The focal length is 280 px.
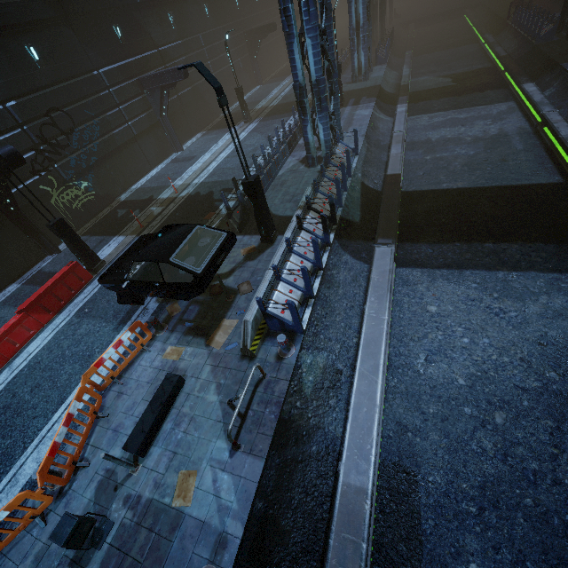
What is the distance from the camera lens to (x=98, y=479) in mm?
6164

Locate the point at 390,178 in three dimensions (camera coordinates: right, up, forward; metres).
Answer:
(4.75, 4.68, 12.62)

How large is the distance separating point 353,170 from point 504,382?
10146mm

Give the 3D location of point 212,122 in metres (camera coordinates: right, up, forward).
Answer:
(-6.56, 14.79, 26.08)

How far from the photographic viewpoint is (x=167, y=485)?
5.77 meters

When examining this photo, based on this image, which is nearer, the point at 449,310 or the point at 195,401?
the point at 195,401

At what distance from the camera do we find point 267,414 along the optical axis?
6285mm

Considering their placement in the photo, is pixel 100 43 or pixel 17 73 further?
pixel 100 43

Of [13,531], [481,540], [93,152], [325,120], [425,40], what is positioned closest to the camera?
[481,540]

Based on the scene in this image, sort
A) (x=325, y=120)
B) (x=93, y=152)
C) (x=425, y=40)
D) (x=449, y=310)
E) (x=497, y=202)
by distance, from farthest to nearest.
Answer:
1. (x=425, y=40)
2. (x=93, y=152)
3. (x=325, y=120)
4. (x=497, y=202)
5. (x=449, y=310)

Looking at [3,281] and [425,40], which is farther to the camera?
[425,40]

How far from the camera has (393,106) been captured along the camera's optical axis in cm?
2081

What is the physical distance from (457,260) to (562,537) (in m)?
6.96

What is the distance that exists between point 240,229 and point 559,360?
34.2ft

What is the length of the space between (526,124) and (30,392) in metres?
23.8

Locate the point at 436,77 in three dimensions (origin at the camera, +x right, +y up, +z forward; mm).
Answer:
(12511, 16961, 23344)

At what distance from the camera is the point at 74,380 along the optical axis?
831 cm

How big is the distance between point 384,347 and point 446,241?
17.9 ft

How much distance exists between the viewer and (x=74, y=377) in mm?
8383

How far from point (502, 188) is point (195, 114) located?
23.5 meters

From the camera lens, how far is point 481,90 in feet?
63.0

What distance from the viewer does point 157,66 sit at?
20312 mm

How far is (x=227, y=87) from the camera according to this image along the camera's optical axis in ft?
93.2
